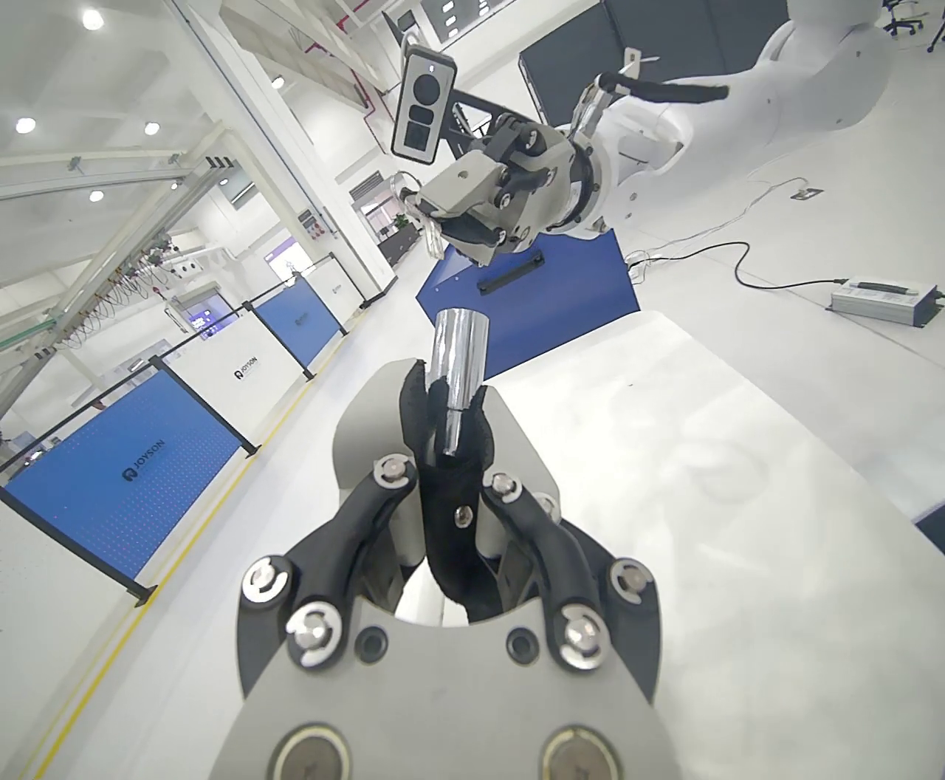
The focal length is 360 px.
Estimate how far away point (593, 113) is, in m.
0.231
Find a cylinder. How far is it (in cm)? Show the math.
Location: (461, 340)
Endpoints: (443, 452), (466, 309)
Apparent size = √((466 - 443)² + (452 - 309)²) = 145 px
Actual size ≈ 5.4 cm
Distance from the camera = focal length · actual size / apparent size = 360 · 5.4 / 145 = 13.4 cm
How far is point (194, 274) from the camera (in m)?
6.007
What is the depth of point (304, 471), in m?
2.478
